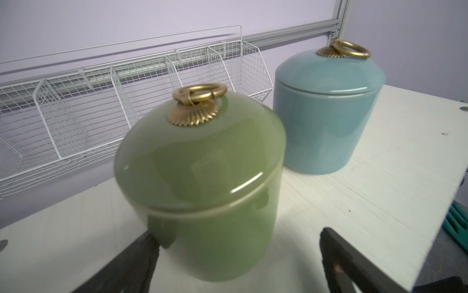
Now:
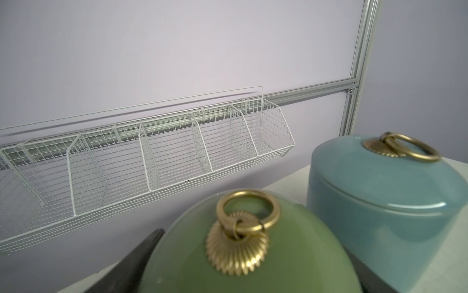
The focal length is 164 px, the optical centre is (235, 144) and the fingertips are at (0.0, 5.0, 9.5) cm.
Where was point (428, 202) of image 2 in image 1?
[356, 87]
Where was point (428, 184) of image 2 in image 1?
[359, 74]
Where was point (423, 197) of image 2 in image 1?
[352, 83]
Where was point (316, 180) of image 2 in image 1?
[279, 91]
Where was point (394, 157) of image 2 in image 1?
[337, 57]
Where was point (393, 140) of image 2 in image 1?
[338, 44]
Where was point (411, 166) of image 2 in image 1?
[349, 63]
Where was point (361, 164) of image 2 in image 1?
[312, 66]
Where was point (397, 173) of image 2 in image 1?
[337, 68]
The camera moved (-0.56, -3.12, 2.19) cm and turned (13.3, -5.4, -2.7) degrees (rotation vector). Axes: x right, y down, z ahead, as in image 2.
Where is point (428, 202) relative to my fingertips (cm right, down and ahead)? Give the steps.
In image 1: (356, 87)
Lens distortion: small, but non-square pixels can throw off triangulation
Estimated depth ≈ 7.6 cm
Right of the camera ≈ 9.0 cm
Down from the camera ≈ 2.5 cm
Offset = (right, down, depth) − fingertips = (9.0, 2.5, 7.6) − (0.0, 5.0, 9.5) = (9.0, -2.5, -1.9) cm
If I closed now, would that point be between the fingertips? no
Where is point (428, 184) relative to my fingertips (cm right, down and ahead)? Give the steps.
In image 1: (359, 74)
Lens distortion: small, but non-square pixels can throw off triangulation
Estimated depth ≈ 8.0 cm
Right of the camera ≈ 9.4 cm
Down from the camera ≈ 1.8 cm
Offset = (right, down, depth) − fingertips = (9.4, 1.8, 8.0) − (0.0, 5.0, 9.5) = (9.4, -3.2, -1.5) cm
If I closed now, would that point be between the fingertips? no
